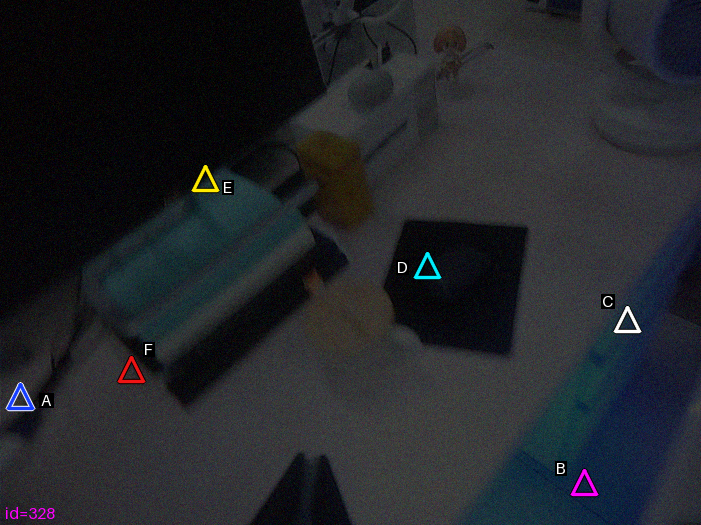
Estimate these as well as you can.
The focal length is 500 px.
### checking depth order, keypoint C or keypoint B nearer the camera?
Keypoint C.

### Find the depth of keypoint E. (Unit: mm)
606 mm.

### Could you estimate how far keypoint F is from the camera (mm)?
672 mm.

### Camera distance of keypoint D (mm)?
690 mm.

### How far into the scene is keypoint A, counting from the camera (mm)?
677 mm.

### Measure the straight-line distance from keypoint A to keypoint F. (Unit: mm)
159 mm.

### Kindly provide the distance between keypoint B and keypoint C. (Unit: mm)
633 mm.

